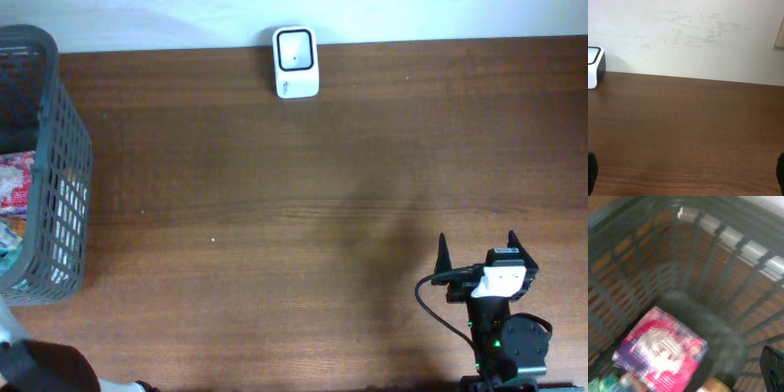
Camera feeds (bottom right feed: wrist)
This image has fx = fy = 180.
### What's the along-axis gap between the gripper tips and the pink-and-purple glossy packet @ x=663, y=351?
163 millimetres

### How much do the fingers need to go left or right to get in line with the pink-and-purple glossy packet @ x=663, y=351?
20 millimetres left

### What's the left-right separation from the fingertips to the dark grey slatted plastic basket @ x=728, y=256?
78 millimetres right

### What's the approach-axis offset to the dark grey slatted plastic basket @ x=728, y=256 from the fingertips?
184 millimetres

